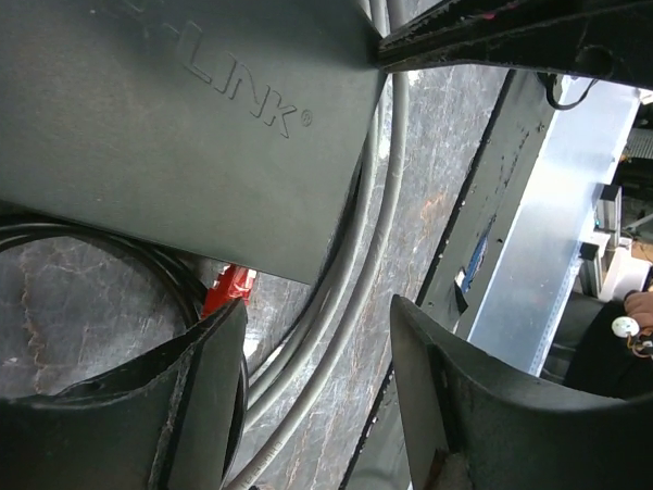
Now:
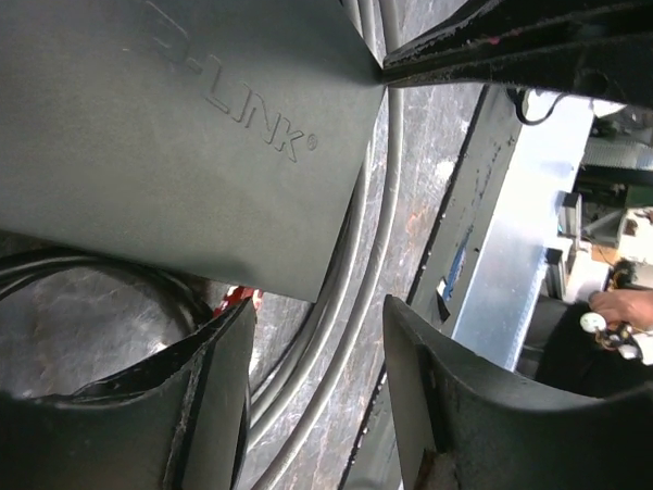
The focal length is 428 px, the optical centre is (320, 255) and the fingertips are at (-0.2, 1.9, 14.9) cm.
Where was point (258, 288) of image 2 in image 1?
[247, 267]
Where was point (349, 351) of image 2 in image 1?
[356, 338]
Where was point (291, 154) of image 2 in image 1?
[283, 130]
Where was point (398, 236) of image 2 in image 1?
[412, 222]
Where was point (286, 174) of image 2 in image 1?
[277, 150]
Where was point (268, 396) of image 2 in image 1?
[267, 378]
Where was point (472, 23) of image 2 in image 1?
out of view
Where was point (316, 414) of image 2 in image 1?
[321, 400]
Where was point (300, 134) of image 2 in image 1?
[293, 108]
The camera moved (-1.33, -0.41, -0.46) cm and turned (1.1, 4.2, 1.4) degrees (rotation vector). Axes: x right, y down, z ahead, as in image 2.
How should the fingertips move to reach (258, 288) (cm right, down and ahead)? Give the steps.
Same point in image 1: (247, 267)
Lens distortion: small
Corrected for the turn = (247, 267) rotated by (-1.1, -4.2, -1.4) degrees = (215, 278)
Shift in x = 215 - 258 = -43 px
Pixels from centre = 215 - 320 = -105 px
Depth = (focal length · move right - pixels from centre · move ahead) / shift = (428 · (-1.33) - (-105) · (-0.46)) / (-43) = (-569.24 - 48.3) / (-43) = -617.54 / (-43) = 14.4 cm
Right of the camera = (x - centre x) · depth / focal length = (258 - 320) · 14.4 / 428 = -2.1 cm
Down from the camera = (y - centre y) · depth / focal length = (288 - 255) · 14.4 / 428 = 1.1 cm
Offset = (right, down, depth) - fingertips = (-2.1, 1.1, 14.4) - (-0.2, 1.9, 14.9) = (-1.9, -0.8, -0.5) cm
If I closed now, would that point be between the fingertips? yes
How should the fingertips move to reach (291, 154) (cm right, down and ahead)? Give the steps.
Same point in image 1: (283, 130)
Lens distortion: small
Corrected for the turn = (283, 130) rotated by (-1.1, -4.2, -1.4) degrees = (248, 139)
Shift in x = 248 - 291 = -43 px
Pixels from centre = 248 - 320 = -72 px
Depth = (focal length · move right - pixels from centre · move ahead) / shift = (428 · (-1.33) - (-72) · (-0.46)) / (-43) = (-569.24 - 33.12) / (-43) = -602.36 / (-43) = 14.0 cm
Right of the camera = (x - centre x) · depth / focal length = (291 - 320) · 14.0 / 428 = -0.9 cm
Down from the camera = (y - centre y) · depth / focal length = (154 - 255) · 14.0 / 428 = -3.3 cm
Offset = (right, down, depth) - fingertips = (-0.9, -3.3, 14.0) - (-0.2, 1.9, 14.9) = (-0.7, -5.2, -0.9) cm
If I closed now, would that point be between the fingertips? no
